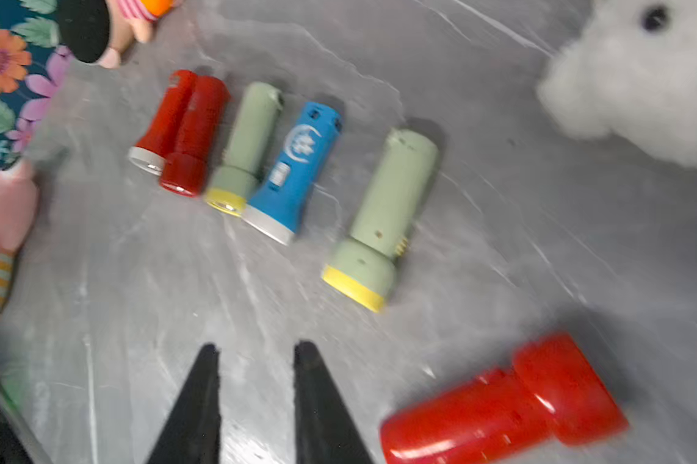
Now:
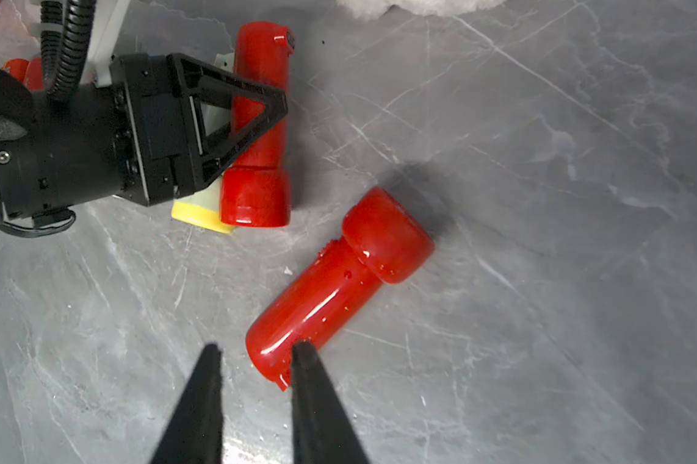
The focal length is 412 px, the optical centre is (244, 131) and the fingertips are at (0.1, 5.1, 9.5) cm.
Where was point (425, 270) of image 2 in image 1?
[607, 442]
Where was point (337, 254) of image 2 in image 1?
[505, 388]
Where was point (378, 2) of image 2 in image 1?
[599, 127]
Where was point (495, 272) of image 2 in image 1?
out of view
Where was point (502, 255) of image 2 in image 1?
out of view
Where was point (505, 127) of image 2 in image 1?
out of view
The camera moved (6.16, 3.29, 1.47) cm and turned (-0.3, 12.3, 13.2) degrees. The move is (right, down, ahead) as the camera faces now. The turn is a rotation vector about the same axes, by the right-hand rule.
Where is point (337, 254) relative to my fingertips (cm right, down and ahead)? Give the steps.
In image 1: (505, 388)
Lens distortion: small
Corrected for the turn = (505, 388) rotated by (0.3, -12.3, -13.2) degrees = (438, 307)
Shift in x = 438 - 337 = 101 px
Pixels from centre = 438 - 244 = 194 px
Depth = (focal length * move right - pixels from centre * move ahead) / shift = (412 * 6.16 - 194 * 1.47) / 101 = (2537.92 - 285.18) / 101 = 2252.74 / 101 = 22.3 cm
Right of the camera: about 5.1 cm
Down from the camera: about 6.3 cm
From the fingertips = (right, down, depth) - fingertips = (5.1, 6.3, 22.3) - (0.1, 5.1, 9.5) = (5.0, 1.2, 12.8) cm
Would the fingertips close on that exact spot? no
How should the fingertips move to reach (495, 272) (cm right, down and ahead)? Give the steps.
In image 1: out of view, so can't triangulate
Estimated depth: about 22.5 cm
Right of the camera: about 13.7 cm
Down from the camera: about 7.2 cm
From the fingertips = (right, down, depth) - fingertips = (13.7, 7.2, 22.5) - (0.1, 5.1, 9.5) = (13.6, 2.1, 13.0) cm
Would the fingertips close on that exact spot? no
